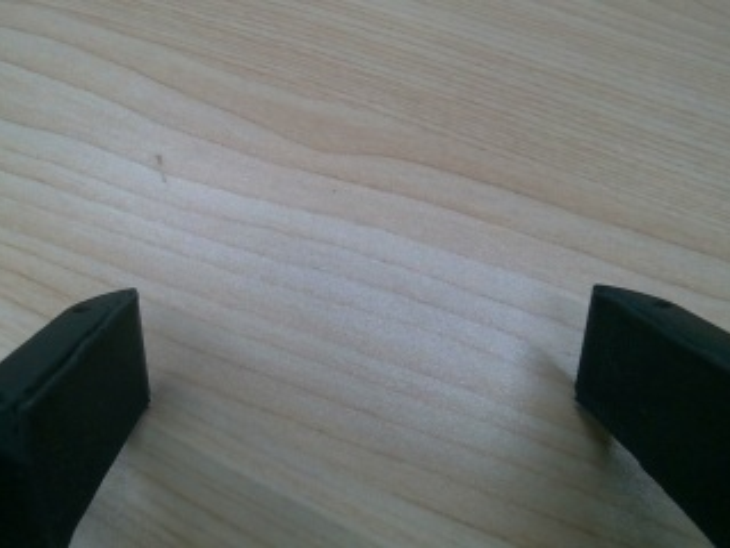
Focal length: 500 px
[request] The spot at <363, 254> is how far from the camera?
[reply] about 12 centimetres
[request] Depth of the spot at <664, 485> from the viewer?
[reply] about 7 centimetres
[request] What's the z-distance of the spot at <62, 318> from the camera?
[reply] about 7 centimetres
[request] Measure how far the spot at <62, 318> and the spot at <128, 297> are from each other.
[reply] about 1 centimetre
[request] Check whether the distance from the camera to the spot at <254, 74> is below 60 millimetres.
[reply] nope
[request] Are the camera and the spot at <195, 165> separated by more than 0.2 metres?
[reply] nope
